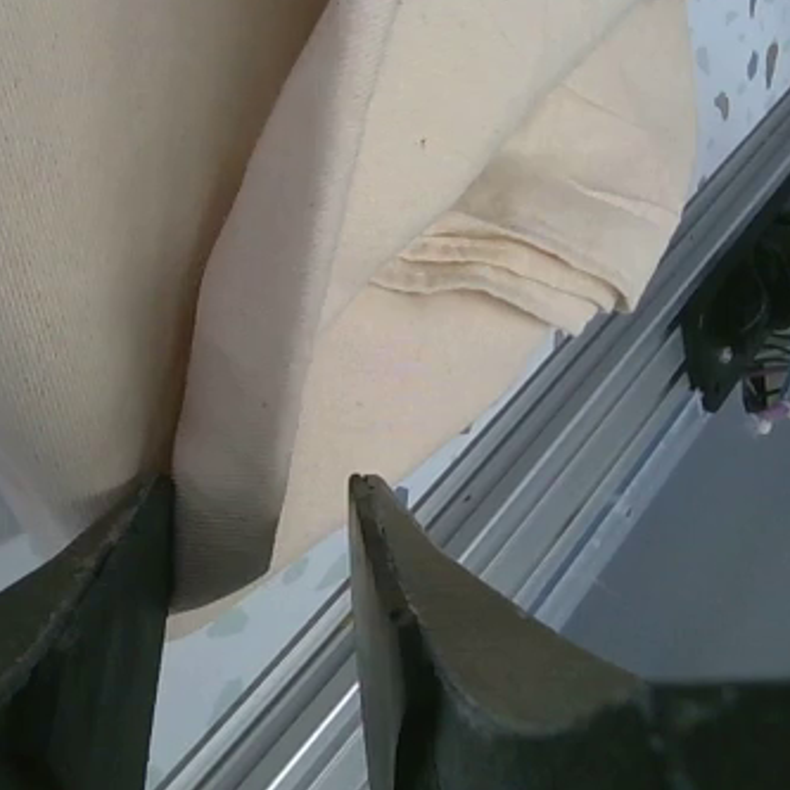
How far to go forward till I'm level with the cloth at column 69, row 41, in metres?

0.030 m

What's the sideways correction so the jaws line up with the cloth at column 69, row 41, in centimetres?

Left by 2.4 cm

